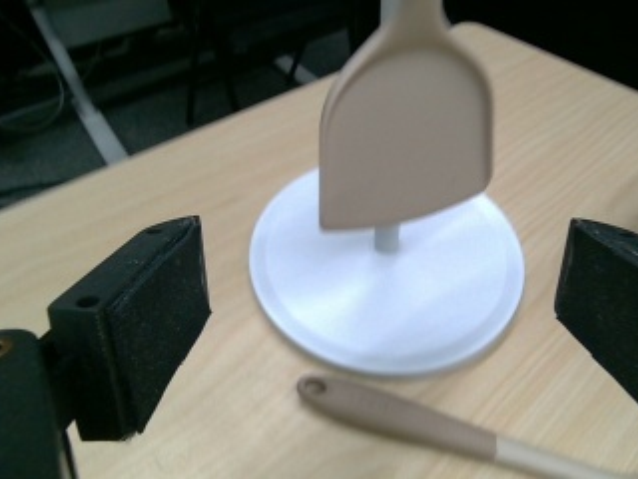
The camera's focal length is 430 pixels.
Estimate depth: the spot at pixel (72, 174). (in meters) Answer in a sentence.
Along the camera's viewing axis, the spot at pixel (72, 174) is 1.417 meters out.
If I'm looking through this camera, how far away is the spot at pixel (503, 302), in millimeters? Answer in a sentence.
From where the picture was taken, the spot at pixel (503, 302) is about 295 millimeters away.
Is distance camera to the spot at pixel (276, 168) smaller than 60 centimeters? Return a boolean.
true
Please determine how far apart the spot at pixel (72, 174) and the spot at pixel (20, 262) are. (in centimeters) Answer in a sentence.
The spot at pixel (20, 262) lies at a distance from the spot at pixel (72, 174) of about 121.0 centimeters.
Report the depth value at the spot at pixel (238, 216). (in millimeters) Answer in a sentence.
In camera coordinates, the spot at pixel (238, 216) has a depth of 378 millimeters.
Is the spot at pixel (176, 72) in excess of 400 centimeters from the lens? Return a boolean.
false
